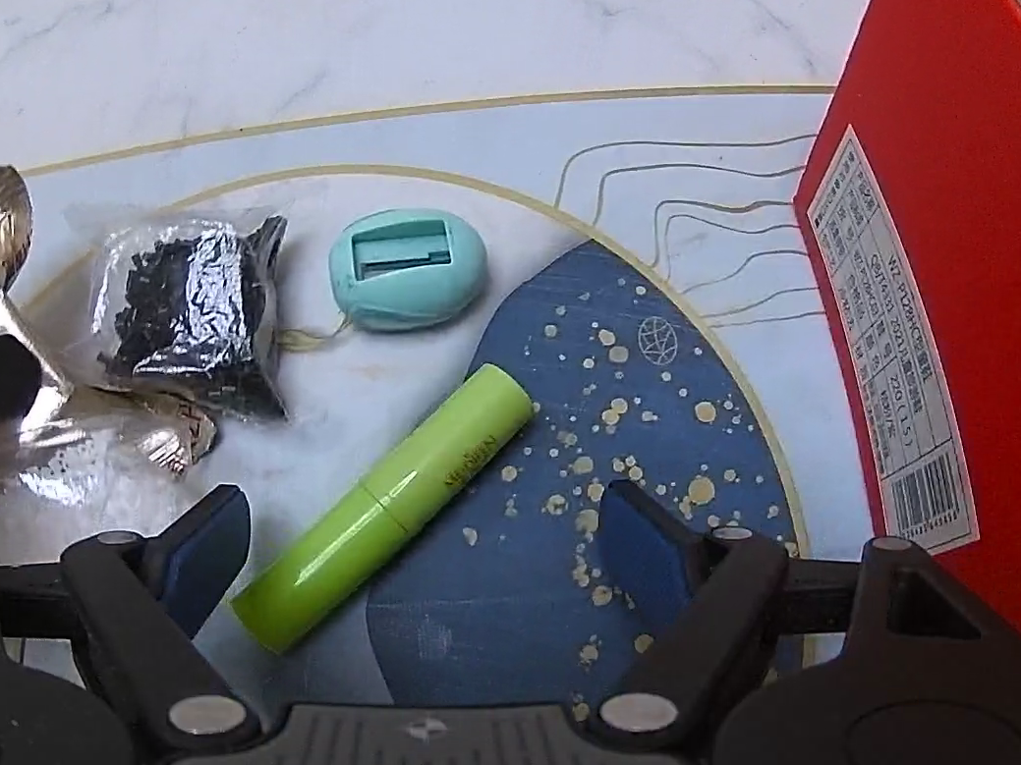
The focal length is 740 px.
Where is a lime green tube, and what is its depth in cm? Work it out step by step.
Position in the image: (395, 499)
Opposite edges: (252, 634), (517, 384)
Apparent size = √((517 − 252)² + (634 − 384)²) = 364 px
Physical size ≈ 8.1 cm
Depth = focal length × physical size ÷ apparent size = 740 × 8.1 ÷ 364 = 16.5 cm
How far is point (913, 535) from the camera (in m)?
0.13
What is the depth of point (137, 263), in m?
0.19
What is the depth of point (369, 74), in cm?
23.3
